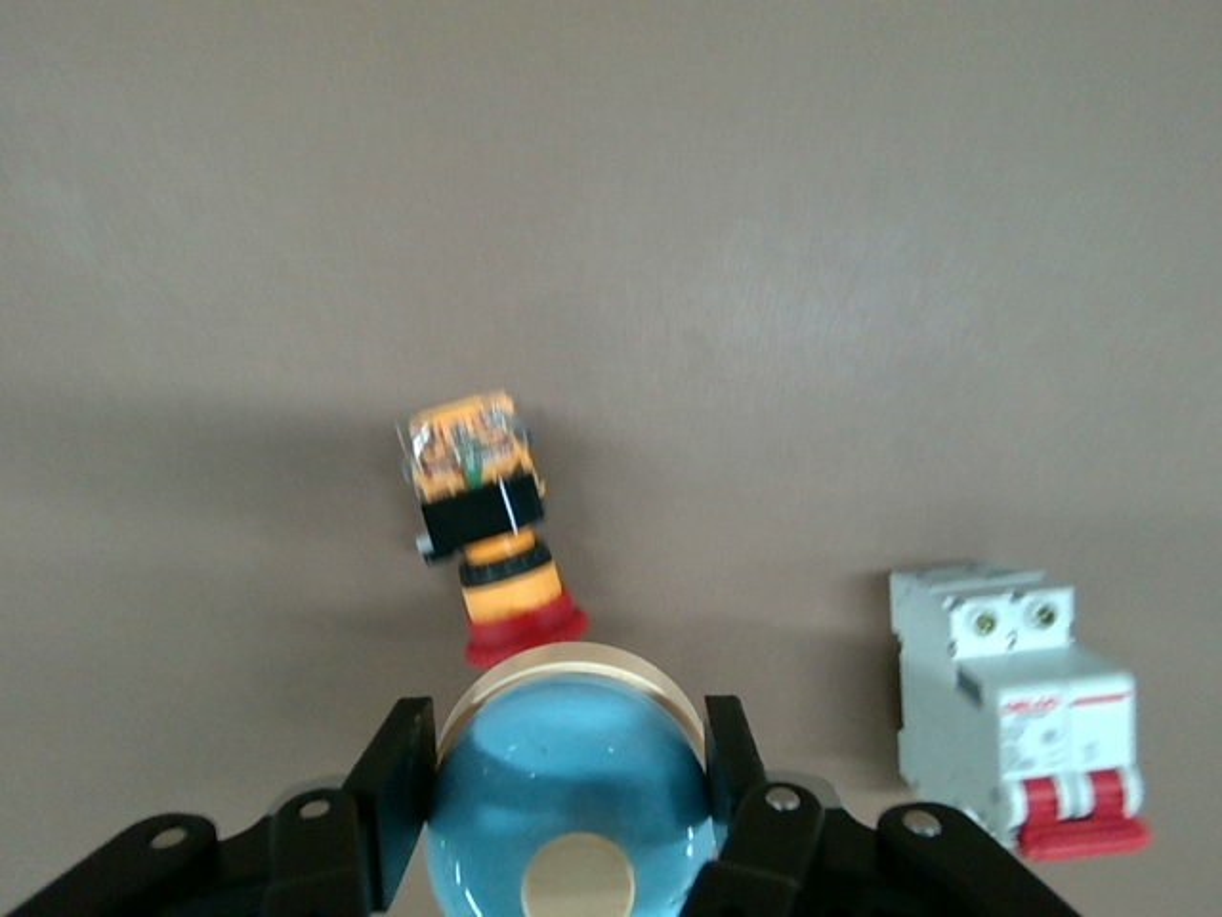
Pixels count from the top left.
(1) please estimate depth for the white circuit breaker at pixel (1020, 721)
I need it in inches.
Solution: The depth of the white circuit breaker at pixel (1020, 721) is 7.3 inches.
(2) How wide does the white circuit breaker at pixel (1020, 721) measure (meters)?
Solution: To grasp the white circuit breaker at pixel (1020, 721), the gripper must open about 0.070 meters.
